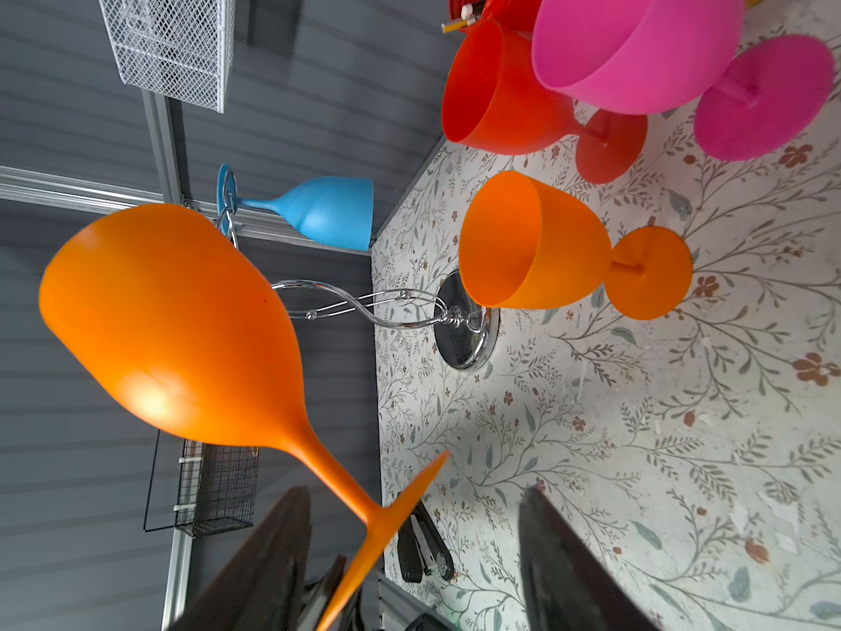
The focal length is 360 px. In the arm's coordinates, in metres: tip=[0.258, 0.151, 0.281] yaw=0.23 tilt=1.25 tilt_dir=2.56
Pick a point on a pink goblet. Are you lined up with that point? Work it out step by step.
Pink goblet: pixel (632, 44)
Going straight down, the gripper lands at: (835, 454)
Offset right in the image: about 0.027 m (measured parallel to the ground, though from here the point appears left of the landing spot)
Offset up in the image: about 0.171 m
Image right, in the arm's axes = (cos(yaw), sin(yaw)) = (cos(0.23), sin(0.23)) = (0.974, 0.228)
Image up, in the arm's axes = (-sin(yaw), cos(yaw)) = (-0.228, 0.974)
Move = offset right * image right + offset up * image up = 0.027 * (0.974, 0.228) + 0.171 * (-0.228, 0.974) = (-0.013, 0.173) m
New position = tip + move = (0.258, 0.151) + (-0.013, 0.173) = (0.245, 0.324) m
Distance to move = sqrt((-0.013)^2 + 0.173^2) = 0.173 m
Lined up (within 0.02 m)? 0.173 >= 0.02, so no
